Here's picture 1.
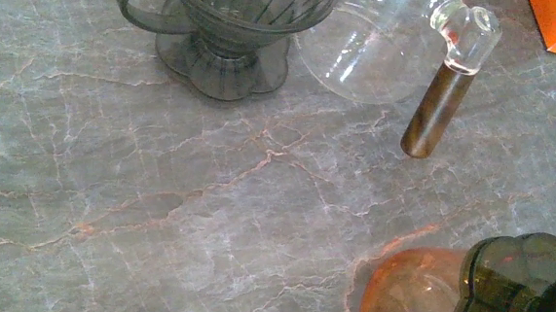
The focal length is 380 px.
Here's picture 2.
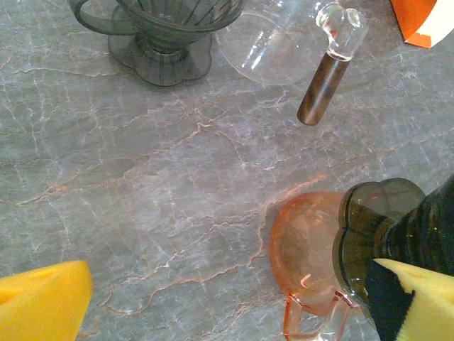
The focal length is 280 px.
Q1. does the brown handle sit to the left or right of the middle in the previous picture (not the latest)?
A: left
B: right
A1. B

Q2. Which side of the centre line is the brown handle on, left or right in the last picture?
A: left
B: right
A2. B

